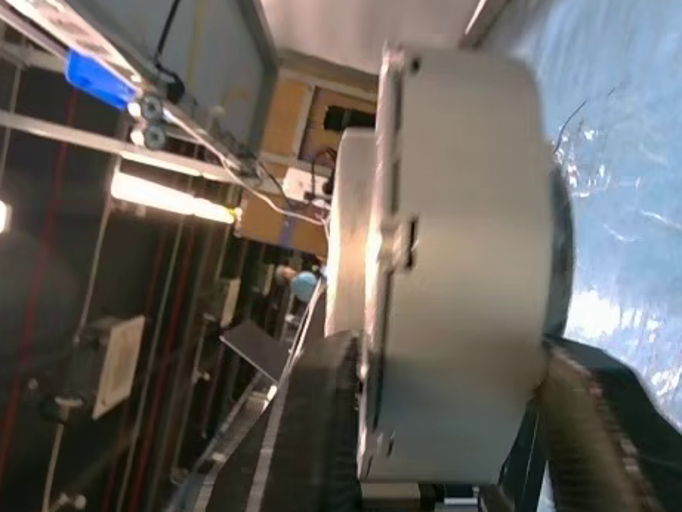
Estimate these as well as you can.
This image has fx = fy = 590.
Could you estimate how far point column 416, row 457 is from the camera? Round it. Roughly 9 cm
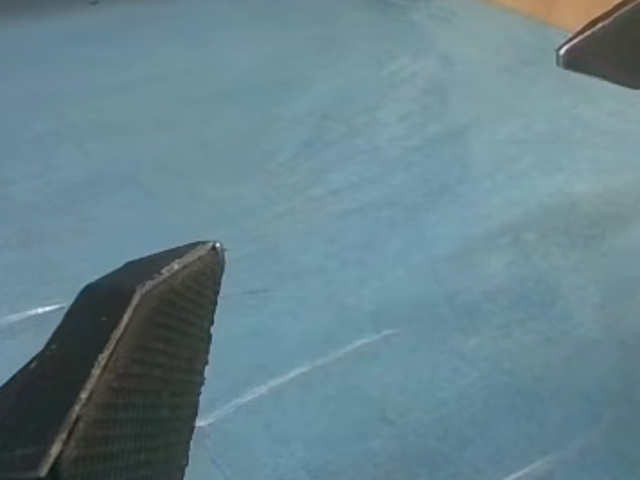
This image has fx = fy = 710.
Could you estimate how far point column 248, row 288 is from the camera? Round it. Roughly 23 cm
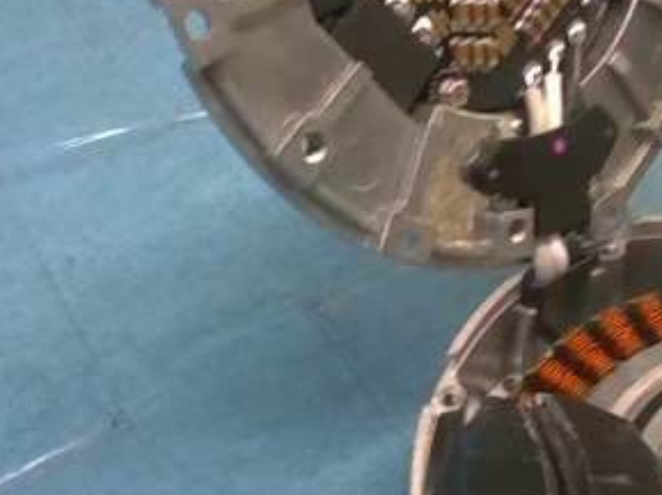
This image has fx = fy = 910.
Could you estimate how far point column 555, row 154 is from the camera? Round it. Roughly 12 cm
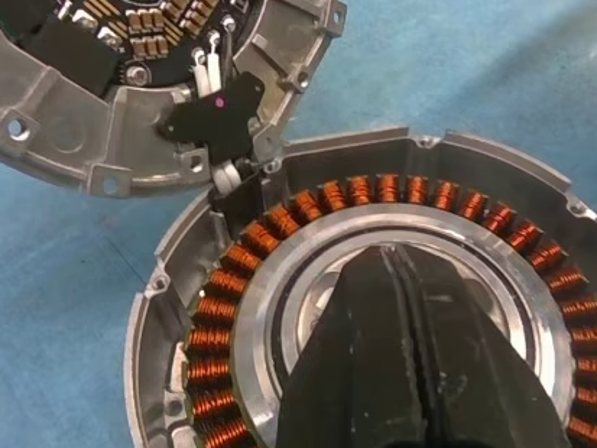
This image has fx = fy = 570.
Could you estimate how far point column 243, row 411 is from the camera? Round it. Roughly 10 cm
